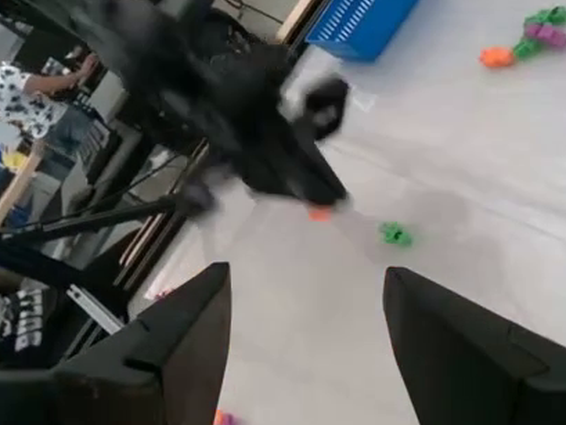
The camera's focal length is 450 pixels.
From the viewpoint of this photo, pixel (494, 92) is 41.3 centimetres away.
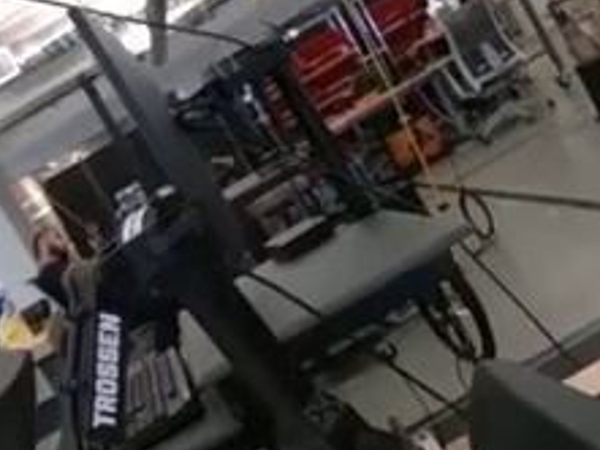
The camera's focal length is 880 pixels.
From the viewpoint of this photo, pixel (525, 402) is 9.5 centimetres away.
